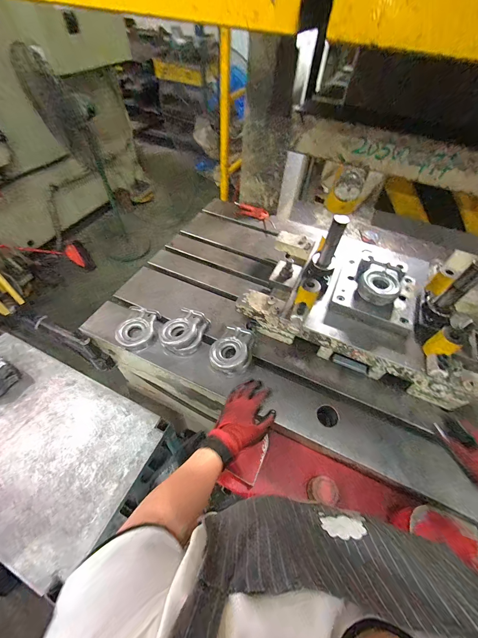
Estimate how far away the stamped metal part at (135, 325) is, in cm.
72.3
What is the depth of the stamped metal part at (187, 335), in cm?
72.3
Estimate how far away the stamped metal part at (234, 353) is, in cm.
69.7
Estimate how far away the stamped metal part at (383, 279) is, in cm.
70.1
